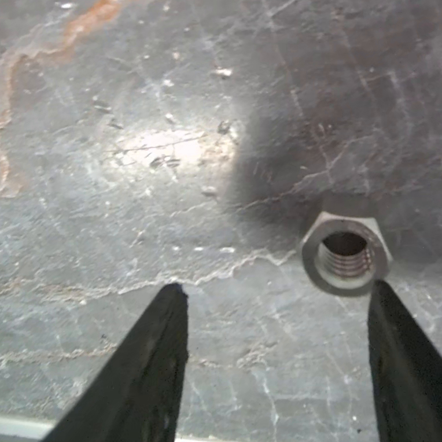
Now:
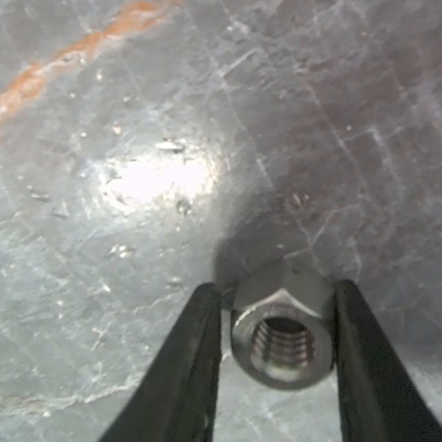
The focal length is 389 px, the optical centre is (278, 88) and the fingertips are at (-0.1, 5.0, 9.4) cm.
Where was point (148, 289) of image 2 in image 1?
[185, 196]
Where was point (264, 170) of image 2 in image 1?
[296, 100]
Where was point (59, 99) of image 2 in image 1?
[129, 24]
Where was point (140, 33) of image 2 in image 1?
out of view
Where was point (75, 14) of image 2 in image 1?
out of view
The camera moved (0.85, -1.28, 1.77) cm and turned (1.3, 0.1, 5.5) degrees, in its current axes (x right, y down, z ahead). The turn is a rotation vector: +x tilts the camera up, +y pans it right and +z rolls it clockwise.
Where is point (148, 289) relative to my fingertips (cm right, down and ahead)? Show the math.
Same point in image 1: (185, 196)
Lens distortion: small
With the camera's turn undone = (185, 196) rotated by (-1.3, -0.1, -5.5) degrees = (195, 214)
Disparity in y = 214 − 289 = -75 px
Pixels from centre = 214 − 88 = 126 px
Depth = (focal length × move down − pixels from centre × move ahead) / disparity = (389 × (-1.28) − 126 × 1.77) / (-75) = (-497.92 − 223.02) / (-75) = -720.94 / (-75) = 9.6 cm
Right of the camera ≈ -3.2 cm
Down from the camera ≈ 4.6 cm
From the fingertips = (right, down, depth) − fingertips = (-3.2, 4.6, 9.6) − (-0.1, 5.0, 9.4) = (-3.1, -0.4, 0.2) cm
Between the fingers? maybe
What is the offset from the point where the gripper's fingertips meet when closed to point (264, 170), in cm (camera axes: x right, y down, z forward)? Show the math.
Same point in image 1: (296, 100)
Lens distortion: small
With the camera's turn undone = (296, 100) rotated by (-1.3, -0.1, -5.5) degrees = (297, 107)
Disparity in y = 107 − 170 = -63 px
Pixels from centre = 107 − 88 = 19 px
Depth = (focal length × move down − pixels from centre × move ahead) / disparity = (389 × (-1.28) − 19 × 1.77) / (-63) = (-497.92 − 33.63) / (-63) = -531.55 / (-63) = 8.4 cm
Right of the camera = (x − centre x) × depth / focal length = (264 − 278) × 8.4 / 389 = -0.3 cm
Down from the camera = (y − centre y) × depth / focal length = (170 − 88) × 8.4 / 389 = 1.8 cm
From the fingertips = (right, down, depth) − fingertips = (-0.3, 1.8, 8.4) − (-0.1, 5.0, 9.4) = (-0.2, -3.2, -1.0) cm
Between the fingers? no
